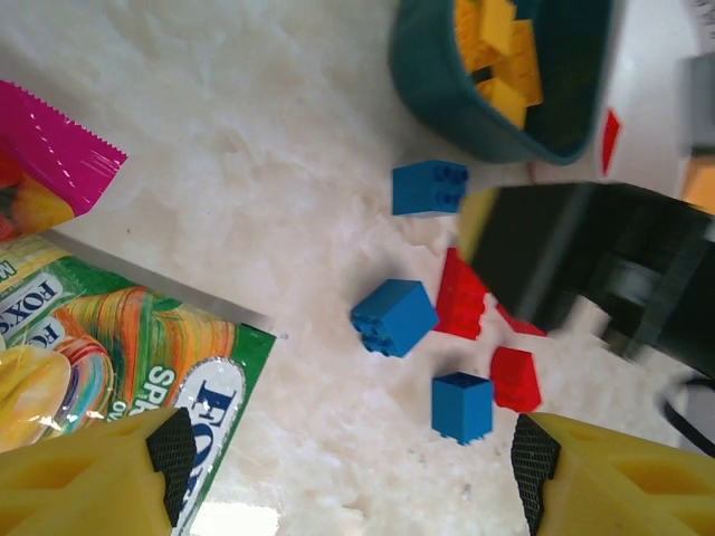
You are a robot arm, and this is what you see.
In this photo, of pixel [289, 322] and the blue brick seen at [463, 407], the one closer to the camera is pixel [289, 322].
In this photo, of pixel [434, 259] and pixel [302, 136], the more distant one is pixel [434, 259].
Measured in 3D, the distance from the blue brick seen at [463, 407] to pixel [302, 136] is twenty-one centimetres.
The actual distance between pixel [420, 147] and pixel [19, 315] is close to twenty-five centimetres.
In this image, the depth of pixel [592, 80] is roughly thirty-three centimetres.
